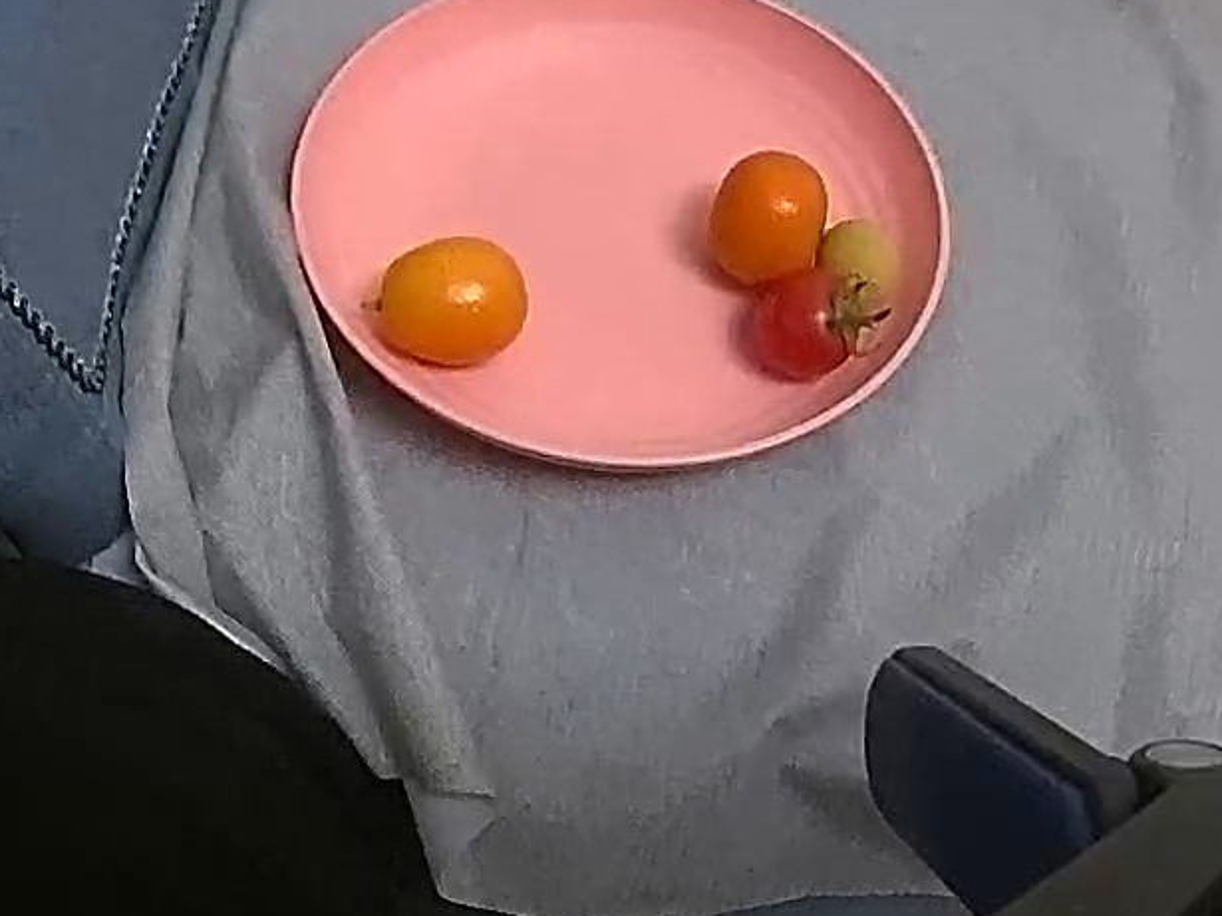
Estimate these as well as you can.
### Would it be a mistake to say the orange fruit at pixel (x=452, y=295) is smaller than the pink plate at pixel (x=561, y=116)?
No.

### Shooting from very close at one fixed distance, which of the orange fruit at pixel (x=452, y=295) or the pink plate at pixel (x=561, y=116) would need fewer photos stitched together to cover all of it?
The orange fruit.

